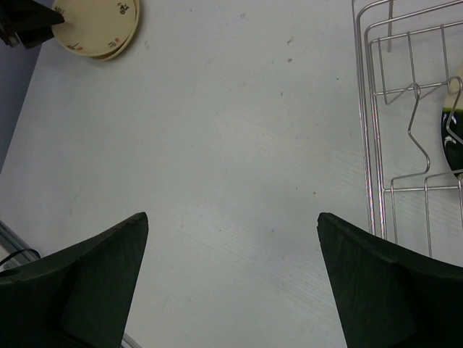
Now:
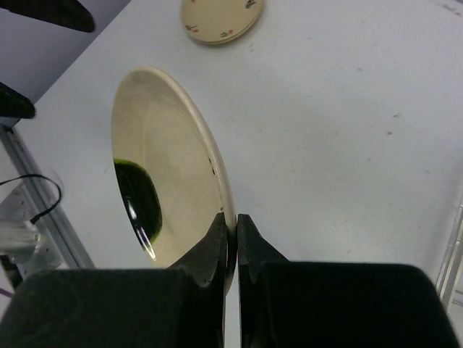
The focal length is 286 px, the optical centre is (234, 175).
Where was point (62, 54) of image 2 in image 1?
[3, 129]
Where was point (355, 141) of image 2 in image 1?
[263, 82]
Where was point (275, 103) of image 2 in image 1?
[183, 83]
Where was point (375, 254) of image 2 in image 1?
[320, 179]
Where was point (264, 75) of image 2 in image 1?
[165, 64]
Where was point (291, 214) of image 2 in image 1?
[234, 177]
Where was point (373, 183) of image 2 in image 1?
[294, 113]
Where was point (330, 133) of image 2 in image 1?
[239, 86]
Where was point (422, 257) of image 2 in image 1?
[365, 162]
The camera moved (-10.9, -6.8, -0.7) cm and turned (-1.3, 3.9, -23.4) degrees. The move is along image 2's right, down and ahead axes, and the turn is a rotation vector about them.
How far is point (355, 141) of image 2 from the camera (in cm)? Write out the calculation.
In image 1: (263, 82)
Lens distortion: small
Corrected for the turn = (263, 82) rotated by (1.3, -3.9, 23.4) degrees = (280, 91)
Shift in x = 280 − 355 = -75 px
Pixels from centre = 280 − 234 = 46 px
Depth = (focal length × move right − pixels from centre × move ahead) / shift = (286 × (-10.9) − 46 × (-0.7)) / (-75) = (-3117.4 − (-32.2)) / (-75) = -3085.2 / (-75) = 41.1 cm
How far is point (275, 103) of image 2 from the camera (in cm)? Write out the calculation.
In image 1: (183, 83)
Lens distortion: small
Corrected for the turn = (183, 83) rotated by (1.3, -3.9, 23.4) degrees = (206, 58)
Shift in x = 206 − 275 = -69 px
Pixels from centre = 206 − 234 = -28 px
Depth = (focal length × move right − pixels from centre × move ahead) / shift = (286 × (-10.9) − (-28) × (-0.7)) / (-69) = (-3117.4 − 19.6) / (-69) = -3137 / (-69) = 45.5 cm
